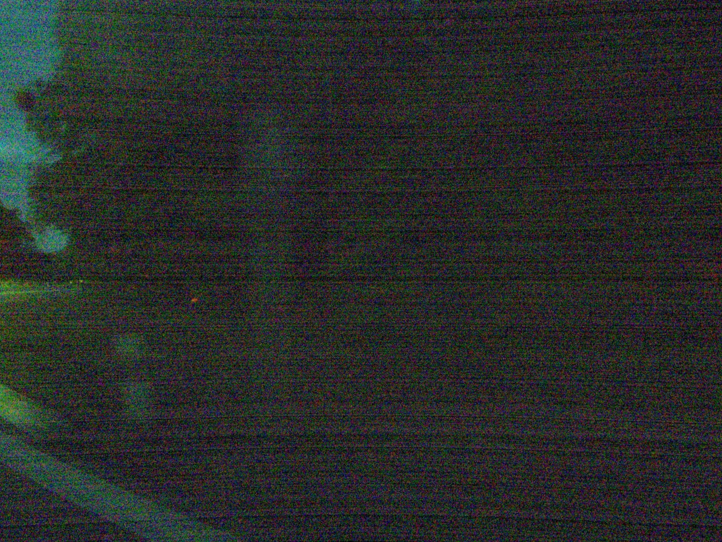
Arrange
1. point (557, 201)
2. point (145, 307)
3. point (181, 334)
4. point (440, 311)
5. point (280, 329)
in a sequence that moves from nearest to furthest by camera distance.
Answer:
point (557, 201) < point (440, 311) < point (280, 329) < point (181, 334) < point (145, 307)

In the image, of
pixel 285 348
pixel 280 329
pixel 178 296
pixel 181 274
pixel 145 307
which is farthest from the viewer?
pixel 145 307

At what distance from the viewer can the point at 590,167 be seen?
5524 millimetres

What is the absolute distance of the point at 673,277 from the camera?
5.27 meters

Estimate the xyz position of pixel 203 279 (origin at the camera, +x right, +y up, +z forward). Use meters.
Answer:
(-3.67, -0.19, 10.33)

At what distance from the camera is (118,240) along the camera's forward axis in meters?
13.3

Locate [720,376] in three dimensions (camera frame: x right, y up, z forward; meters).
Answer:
(3.74, -1.05, 4.59)

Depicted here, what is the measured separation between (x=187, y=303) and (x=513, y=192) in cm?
868

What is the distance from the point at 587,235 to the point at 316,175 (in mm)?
4634

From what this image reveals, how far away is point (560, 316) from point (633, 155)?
79.9 inches

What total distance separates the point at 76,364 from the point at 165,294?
4.19 m

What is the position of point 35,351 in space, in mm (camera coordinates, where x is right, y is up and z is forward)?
(-6658, -1573, 9037)

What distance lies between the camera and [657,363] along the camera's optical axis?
5.03 meters

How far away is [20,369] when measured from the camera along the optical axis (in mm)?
7019

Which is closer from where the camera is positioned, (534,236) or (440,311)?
(534,236)

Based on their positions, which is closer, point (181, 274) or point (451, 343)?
point (451, 343)

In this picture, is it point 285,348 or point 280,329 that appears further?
point 280,329

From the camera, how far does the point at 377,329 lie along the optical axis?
7.21m

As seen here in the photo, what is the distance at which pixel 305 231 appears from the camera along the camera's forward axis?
8.38m

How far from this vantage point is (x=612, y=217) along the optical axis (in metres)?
5.57

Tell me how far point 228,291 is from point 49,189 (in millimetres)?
8166

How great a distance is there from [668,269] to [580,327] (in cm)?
118

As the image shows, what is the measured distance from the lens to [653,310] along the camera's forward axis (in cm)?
529
